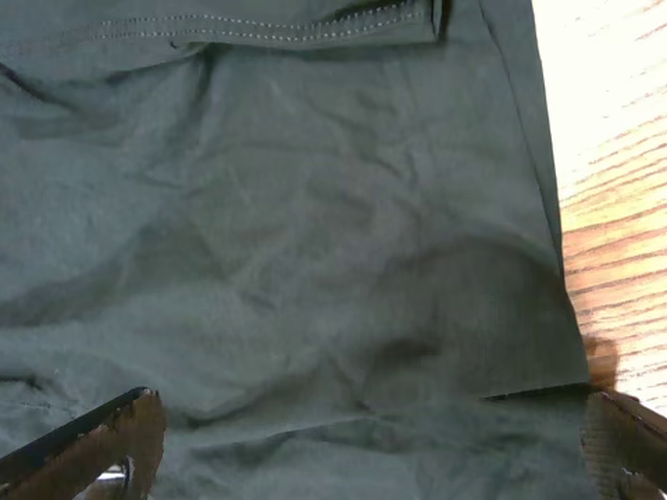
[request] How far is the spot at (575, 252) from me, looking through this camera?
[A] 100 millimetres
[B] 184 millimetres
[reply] [B]
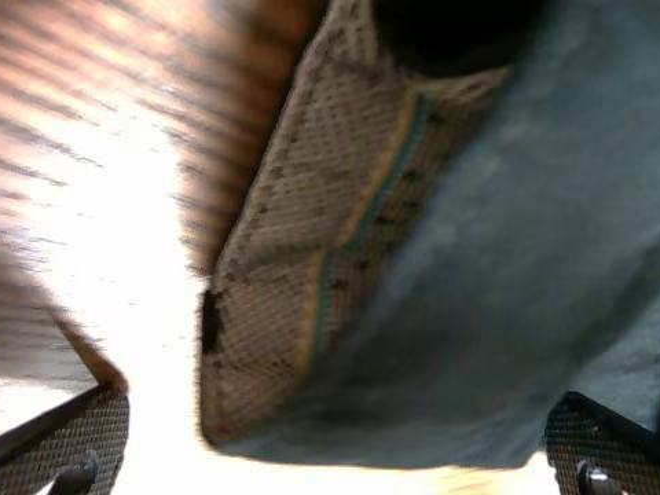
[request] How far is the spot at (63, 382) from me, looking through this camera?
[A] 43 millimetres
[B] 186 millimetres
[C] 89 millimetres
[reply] [C]
